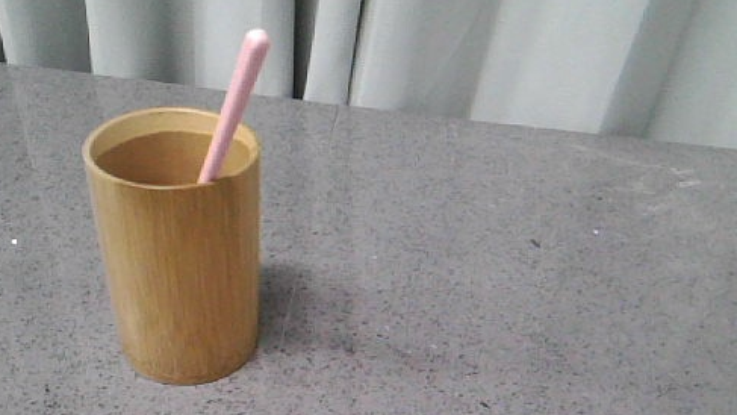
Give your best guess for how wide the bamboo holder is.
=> Approx. 7.6 cm.
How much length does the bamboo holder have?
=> Approx. 14.6 cm.
